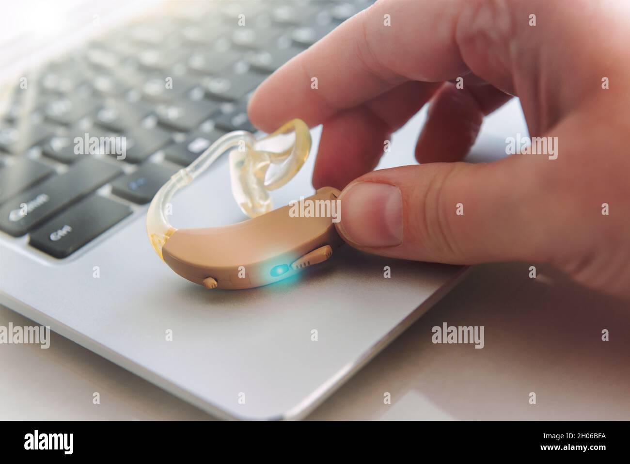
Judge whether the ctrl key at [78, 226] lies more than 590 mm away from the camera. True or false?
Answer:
false
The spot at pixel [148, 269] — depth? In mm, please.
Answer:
approximately 241 mm
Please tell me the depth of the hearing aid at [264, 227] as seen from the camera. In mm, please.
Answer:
approximately 235 mm
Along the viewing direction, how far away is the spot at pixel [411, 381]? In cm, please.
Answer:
approximately 22 cm
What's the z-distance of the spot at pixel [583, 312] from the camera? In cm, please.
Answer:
approximately 23 cm
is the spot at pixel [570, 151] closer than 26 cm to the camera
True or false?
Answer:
true
